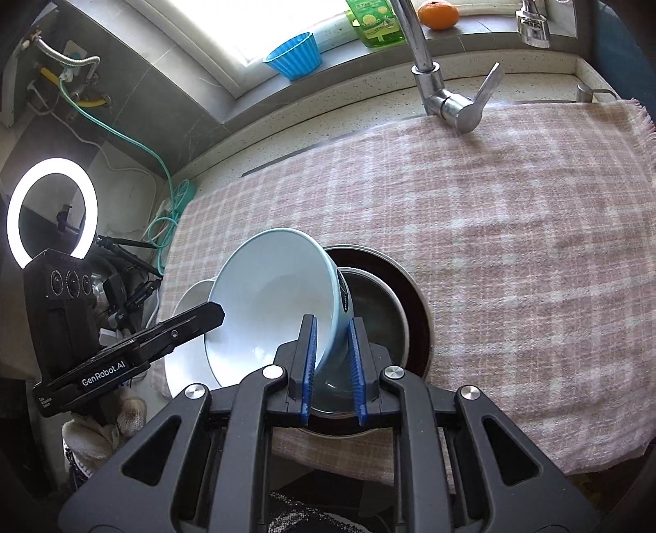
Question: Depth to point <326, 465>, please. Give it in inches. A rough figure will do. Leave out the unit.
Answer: 8

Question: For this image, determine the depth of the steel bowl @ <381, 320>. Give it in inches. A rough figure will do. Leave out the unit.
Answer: 6

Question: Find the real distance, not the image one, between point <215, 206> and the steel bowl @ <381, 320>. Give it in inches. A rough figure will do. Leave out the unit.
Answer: 16

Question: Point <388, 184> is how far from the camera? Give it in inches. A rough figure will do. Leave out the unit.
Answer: 11

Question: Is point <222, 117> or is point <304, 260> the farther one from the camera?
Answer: point <222, 117>

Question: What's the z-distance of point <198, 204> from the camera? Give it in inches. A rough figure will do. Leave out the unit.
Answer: 20

